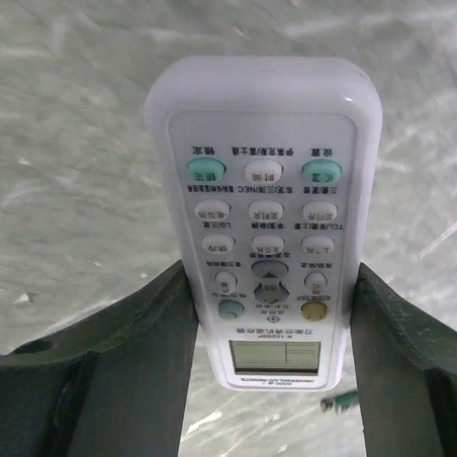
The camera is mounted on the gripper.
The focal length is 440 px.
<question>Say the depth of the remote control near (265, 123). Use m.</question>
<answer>0.089</answer>
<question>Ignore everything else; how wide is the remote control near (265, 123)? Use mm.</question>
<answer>48</answer>
